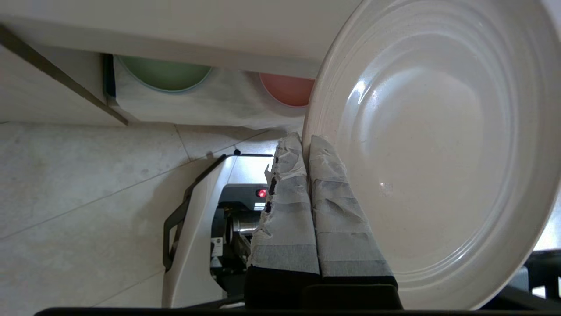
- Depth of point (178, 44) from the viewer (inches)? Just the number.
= 8.3
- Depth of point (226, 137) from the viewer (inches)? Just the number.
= 43.3
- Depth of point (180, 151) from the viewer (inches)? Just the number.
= 40.7
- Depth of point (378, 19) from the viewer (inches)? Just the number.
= 5.4
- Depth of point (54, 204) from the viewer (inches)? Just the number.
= 34.8
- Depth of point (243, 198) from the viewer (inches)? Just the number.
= 35.7
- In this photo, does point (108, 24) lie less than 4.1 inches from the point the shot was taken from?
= no
